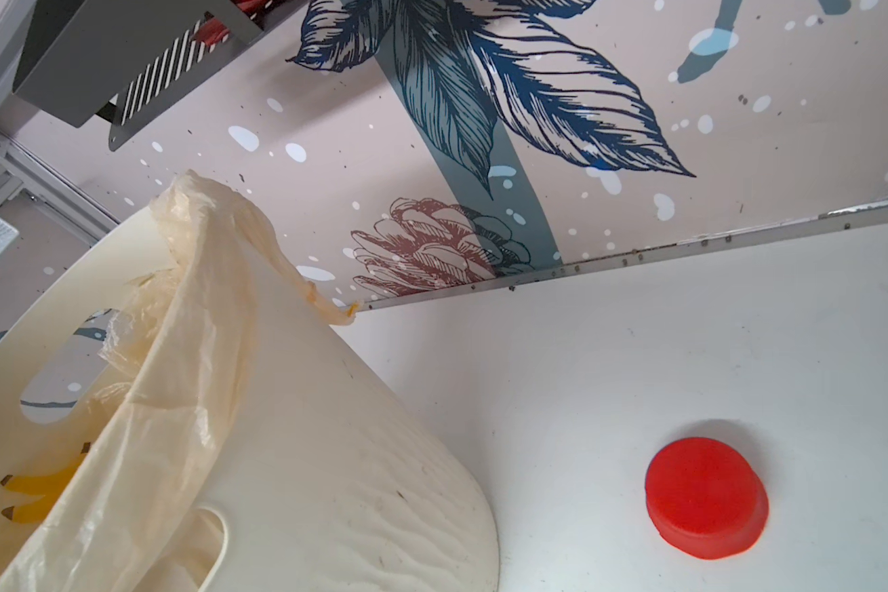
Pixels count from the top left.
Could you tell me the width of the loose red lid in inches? 2.7 in
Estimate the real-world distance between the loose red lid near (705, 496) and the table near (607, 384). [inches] 5.0 in
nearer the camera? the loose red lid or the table The loose red lid
